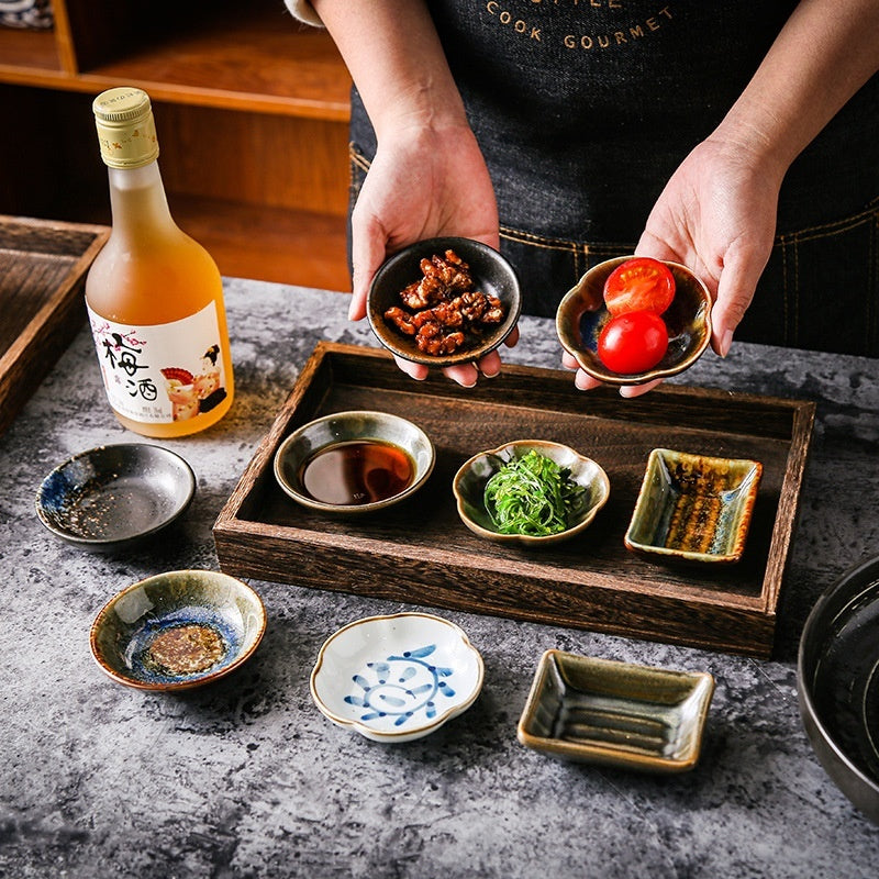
(1) Which is bigger in real life, the plum wine bottle @ (155,291) or the small ceramic dish @ (615,712)?
Solution: The plum wine bottle
(2) To pick up the plum wine bottle @ (155,291), how wide is it across, in mm? A rough figure will do. Don't use digits.
Solution: Seventy-nine millimetres
(3) Depth to the plum wine bottle @ (155,291), please. Give it in mm. A rough figure will do. Don't use digits.
Solution: Nine hundred eighty-six millimetres
